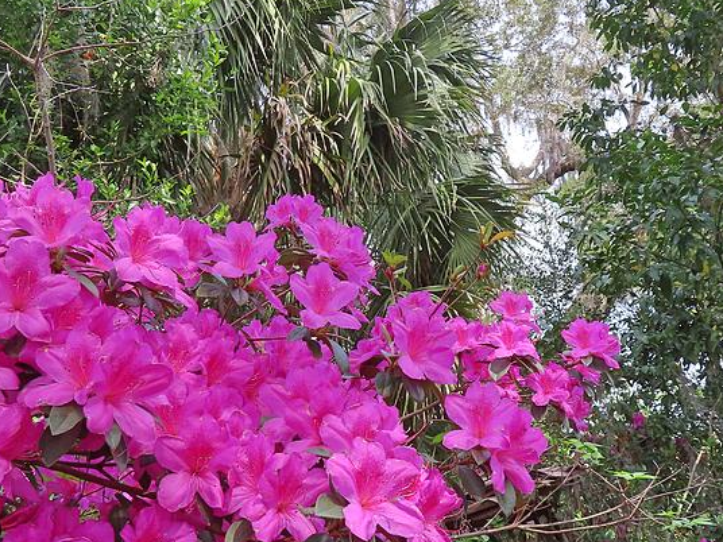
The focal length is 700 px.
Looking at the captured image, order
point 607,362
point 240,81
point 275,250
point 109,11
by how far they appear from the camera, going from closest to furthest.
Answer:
point 275,250 → point 607,362 → point 109,11 → point 240,81

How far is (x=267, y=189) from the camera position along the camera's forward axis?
3969 mm

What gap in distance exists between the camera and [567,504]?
90.8 inches

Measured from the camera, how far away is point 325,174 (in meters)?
4.04

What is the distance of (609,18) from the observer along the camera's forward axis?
346cm

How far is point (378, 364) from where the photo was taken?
1.11 meters

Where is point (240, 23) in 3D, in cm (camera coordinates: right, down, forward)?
(-69, -141, 418)

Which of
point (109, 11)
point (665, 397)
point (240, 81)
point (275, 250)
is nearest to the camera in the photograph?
point (275, 250)

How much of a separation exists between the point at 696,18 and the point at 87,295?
3.15 m

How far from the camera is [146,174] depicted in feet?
10.8

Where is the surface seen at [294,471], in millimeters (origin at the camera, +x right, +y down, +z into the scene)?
(-70, 212, 721)

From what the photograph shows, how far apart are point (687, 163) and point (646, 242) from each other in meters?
0.39

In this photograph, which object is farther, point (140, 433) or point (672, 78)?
point (672, 78)

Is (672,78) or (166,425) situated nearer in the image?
(166,425)

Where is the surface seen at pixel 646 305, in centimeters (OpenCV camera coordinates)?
(122, 15, 295)

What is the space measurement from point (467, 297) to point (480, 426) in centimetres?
209

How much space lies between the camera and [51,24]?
9.70 feet

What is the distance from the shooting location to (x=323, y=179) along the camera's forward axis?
413 centimetres

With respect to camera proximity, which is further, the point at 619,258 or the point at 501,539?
the point at 619,258

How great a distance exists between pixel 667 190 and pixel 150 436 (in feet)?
8.82

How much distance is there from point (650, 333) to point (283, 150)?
2.10 meters

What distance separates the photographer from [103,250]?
2.94ft

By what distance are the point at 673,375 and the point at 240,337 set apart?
2252 millimetres
